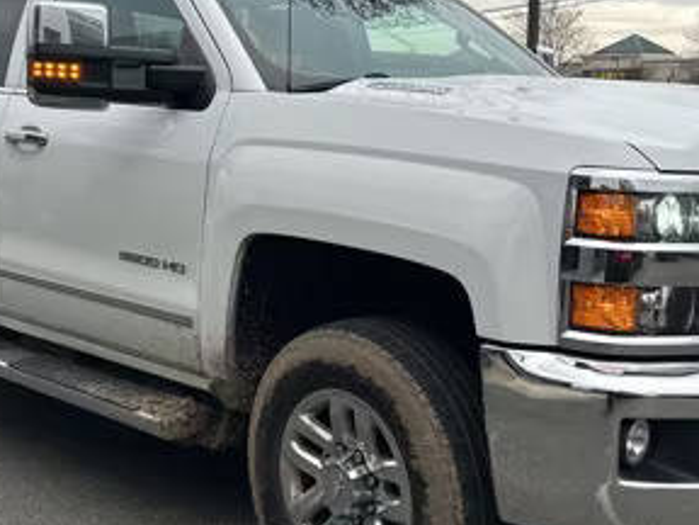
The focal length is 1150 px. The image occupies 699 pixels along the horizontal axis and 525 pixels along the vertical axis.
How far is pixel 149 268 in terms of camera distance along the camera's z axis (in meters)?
3.68

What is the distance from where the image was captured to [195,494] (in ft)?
14.3

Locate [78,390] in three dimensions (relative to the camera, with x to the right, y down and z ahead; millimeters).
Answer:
(-914, 430, 3893)

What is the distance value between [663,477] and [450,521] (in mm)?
552

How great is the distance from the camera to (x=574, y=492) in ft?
8.71

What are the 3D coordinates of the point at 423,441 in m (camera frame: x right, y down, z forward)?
(0.19, 0.45, 2.91)

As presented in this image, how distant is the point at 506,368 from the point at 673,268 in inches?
17.6

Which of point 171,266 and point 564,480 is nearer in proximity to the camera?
point 564,480

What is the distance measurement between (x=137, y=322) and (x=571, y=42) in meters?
73.4

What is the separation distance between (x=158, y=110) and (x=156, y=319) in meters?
0.66

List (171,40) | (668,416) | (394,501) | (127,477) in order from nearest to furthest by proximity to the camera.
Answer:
(668,416)
(394,501)
(171,40)
(127,477)

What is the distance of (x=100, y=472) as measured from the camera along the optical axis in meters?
4.54

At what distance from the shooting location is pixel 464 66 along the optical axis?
4.16 m

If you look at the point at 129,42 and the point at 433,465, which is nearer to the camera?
the point at 433,465

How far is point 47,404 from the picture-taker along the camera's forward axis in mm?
5468

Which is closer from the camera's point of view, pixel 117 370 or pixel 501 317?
pixel 501 317

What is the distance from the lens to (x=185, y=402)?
147 inches

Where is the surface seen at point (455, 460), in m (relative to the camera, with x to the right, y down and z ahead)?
(0.26, 0.49, 2.87)

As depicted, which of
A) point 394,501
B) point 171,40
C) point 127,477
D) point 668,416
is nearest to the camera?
point 668,416

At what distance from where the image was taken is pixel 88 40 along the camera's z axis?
11.3 ft

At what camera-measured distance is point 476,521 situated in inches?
114

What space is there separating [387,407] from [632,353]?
67 cm

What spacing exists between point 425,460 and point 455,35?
203 centimetres
